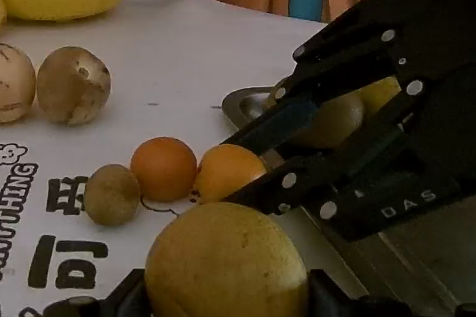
Which of the brownish melon or the large yellow-green fruit @ (226, 286) leaves more empty space between itself and the bottom of the image?
A) the brownish melon B) the large yellow-green fruit
Answer:
A
Rejecting the object shown lower in the frame, which of the large yellow-green fruit @ (226, 286) or the orange @ (229, 168) would be chosen?
A) the orange B) the large yellow-green fruit
Answer:
A
Approaching the brownish melon to sweep it apart from the large yellow-green fruit @ (226, 286): come at it from the left or right, in camera terms?
A) right B) left
Answer:
A
Suppose the large yellow-green fruit @ (226, 286) is pushed on its left side, camera view. Does it slide toward the brownish melon?
A) yes B) no
Answer:
B
Would the large yellow-green fruit @ (226, 286) need a longer hook than the brownish melon to pull it in to the camera?
A) no B) yes
Answer:
A
